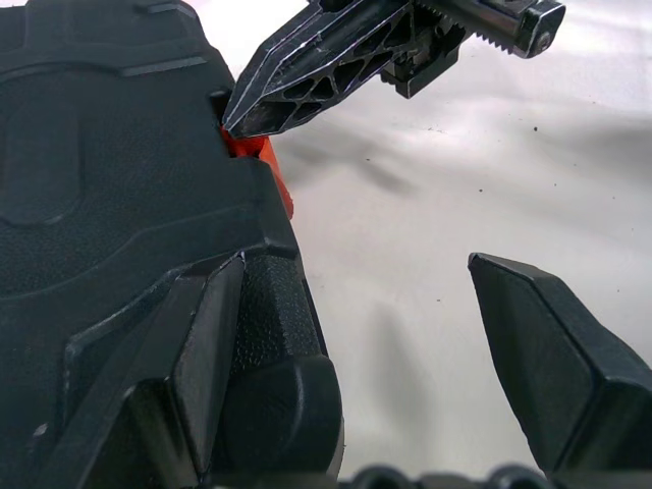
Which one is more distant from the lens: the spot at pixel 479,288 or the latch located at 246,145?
It's the latch located at 246,145.
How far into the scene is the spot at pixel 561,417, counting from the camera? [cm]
It's about 6.8 cm away.
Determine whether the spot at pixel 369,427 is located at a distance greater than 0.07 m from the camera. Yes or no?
Yes.
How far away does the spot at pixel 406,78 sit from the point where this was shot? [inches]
Around 6.1 in.
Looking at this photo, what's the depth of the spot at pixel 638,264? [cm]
I'd say 17.5 cm.
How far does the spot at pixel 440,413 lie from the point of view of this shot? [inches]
Looks like 5.3 in.
